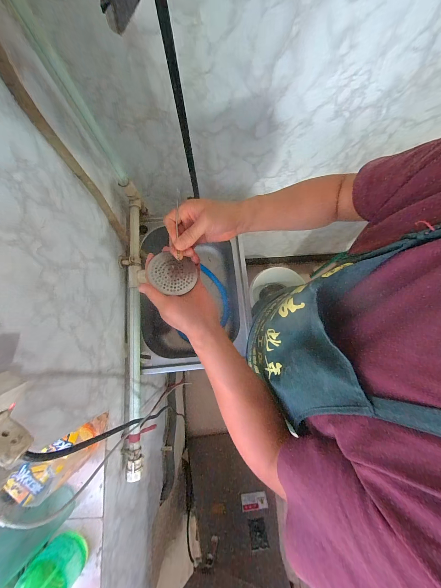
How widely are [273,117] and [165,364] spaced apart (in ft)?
2.213

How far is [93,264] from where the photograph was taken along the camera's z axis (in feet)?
1.604

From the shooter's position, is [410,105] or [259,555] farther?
[259,555]

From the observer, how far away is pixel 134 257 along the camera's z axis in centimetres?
61.1

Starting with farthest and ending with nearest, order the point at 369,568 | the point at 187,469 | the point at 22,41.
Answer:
the point at 187,469 → the point at 22,41 → the point at 369,568

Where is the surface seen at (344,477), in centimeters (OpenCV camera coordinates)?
(11.6, 17.1, 20.8)

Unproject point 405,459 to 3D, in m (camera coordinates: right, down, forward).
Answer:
(0.136, 0.122, 0.164)

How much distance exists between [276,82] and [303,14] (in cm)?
10.0

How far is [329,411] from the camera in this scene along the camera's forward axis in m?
0.247

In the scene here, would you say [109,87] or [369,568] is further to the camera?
[109,87]

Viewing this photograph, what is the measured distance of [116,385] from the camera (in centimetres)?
55.1

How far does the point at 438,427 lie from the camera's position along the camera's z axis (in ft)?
0.517

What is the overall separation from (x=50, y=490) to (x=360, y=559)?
1.575 feet

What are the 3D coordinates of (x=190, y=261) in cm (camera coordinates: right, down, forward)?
(-5.4, -5.9, 40.0)

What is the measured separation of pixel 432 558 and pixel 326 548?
112mm

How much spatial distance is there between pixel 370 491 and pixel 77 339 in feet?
1.538

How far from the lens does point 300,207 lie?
15.62 inches

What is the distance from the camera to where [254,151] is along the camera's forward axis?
0.627m

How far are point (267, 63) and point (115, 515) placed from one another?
102.0 centimetres

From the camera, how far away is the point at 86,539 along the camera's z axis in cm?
45.0

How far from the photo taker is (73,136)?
0.467 meters

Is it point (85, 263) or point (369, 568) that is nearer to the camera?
point (369, 568)

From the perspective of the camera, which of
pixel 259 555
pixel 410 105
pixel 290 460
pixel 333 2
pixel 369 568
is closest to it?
pixel 369 568
